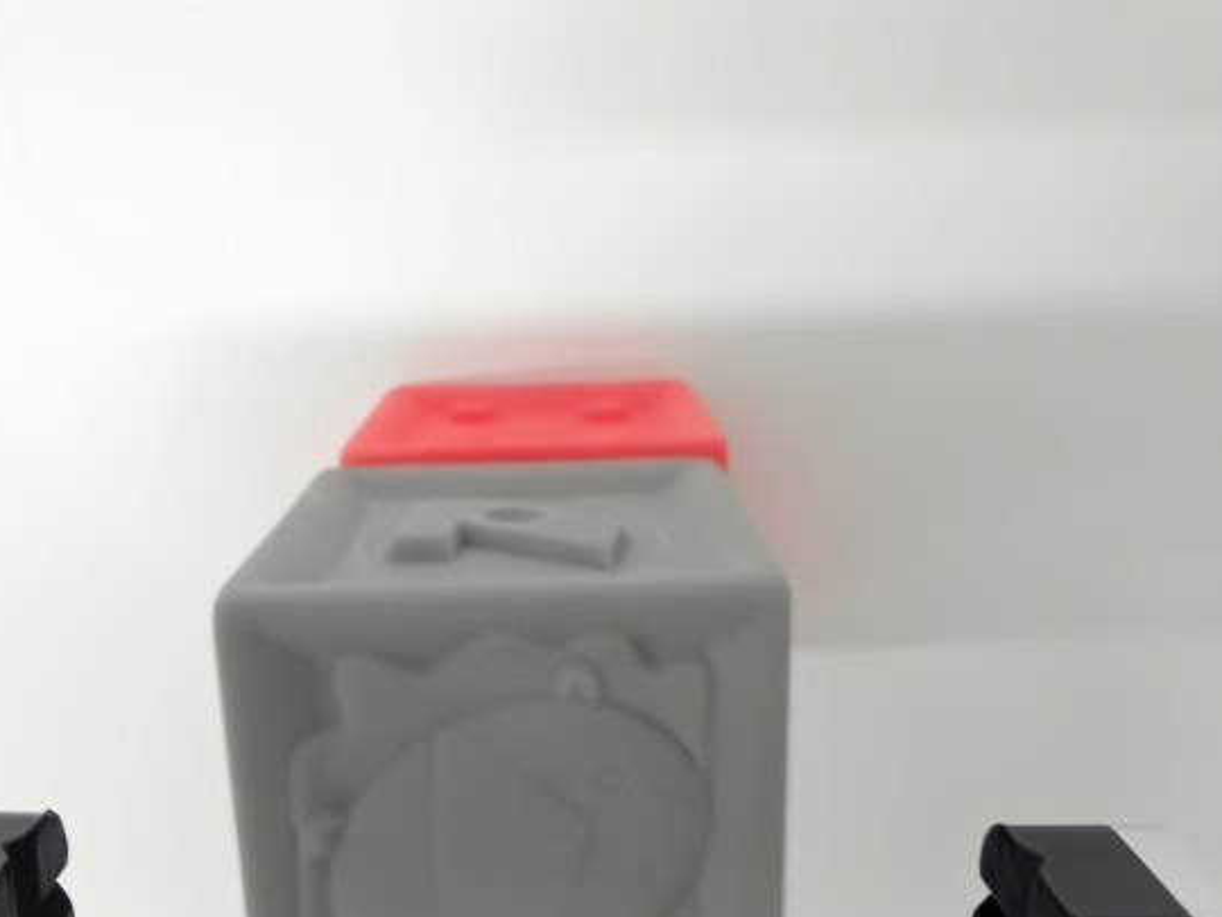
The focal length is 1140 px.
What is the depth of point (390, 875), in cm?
11.7
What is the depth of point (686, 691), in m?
0.112
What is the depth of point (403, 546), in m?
0.128
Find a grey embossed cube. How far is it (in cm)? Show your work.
Pixel: (508, 673)
Edge pixels: (234, 776), (783, 761)
Size in pixels = √((783 - 234)² + (776 - 761)²) = 549 px
True size ≈ 5.5 cm
Distance = focal length × true size / size in pixels = 1140 × 5.5 / 549 = 11.4 cm
